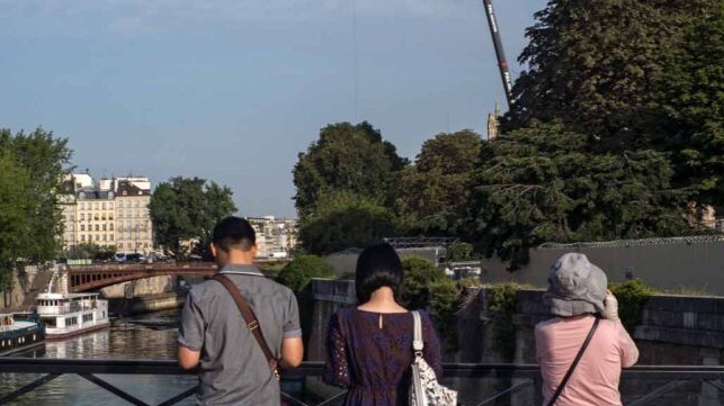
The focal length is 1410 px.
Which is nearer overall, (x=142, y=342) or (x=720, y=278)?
(x=720, y=278)

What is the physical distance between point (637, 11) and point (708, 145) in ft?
34.0

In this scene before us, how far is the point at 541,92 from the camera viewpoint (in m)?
53.5

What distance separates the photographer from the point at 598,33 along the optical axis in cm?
5018

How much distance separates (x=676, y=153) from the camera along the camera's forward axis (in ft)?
141

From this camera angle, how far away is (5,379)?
42.3 m

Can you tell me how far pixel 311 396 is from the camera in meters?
43.7

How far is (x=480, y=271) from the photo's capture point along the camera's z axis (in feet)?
148

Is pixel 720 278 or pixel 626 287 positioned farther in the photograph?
pixel 720 278

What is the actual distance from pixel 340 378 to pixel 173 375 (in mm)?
1379

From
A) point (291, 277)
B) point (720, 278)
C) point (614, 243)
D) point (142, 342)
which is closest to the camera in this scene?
point (720, 278)

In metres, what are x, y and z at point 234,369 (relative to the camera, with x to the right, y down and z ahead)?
(-0.58, 0.76, 6.55)

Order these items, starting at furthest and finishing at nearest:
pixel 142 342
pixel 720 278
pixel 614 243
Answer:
pixel 142 342, pixel 614 243, pixel 720 278

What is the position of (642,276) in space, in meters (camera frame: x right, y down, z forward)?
(6.75, 1.77, 33.75)

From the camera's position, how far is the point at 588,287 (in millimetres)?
6359

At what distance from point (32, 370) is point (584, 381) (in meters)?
2.89

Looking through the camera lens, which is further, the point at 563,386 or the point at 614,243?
the point at 614,243

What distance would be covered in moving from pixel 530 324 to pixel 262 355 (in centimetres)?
2234

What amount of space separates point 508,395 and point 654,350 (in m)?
15.7

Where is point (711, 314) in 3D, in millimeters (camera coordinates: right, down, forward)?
(5355, 1715, 21475)

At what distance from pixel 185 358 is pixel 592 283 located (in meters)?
1.88

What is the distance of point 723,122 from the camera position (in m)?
41.5

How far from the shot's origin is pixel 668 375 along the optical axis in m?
7.57
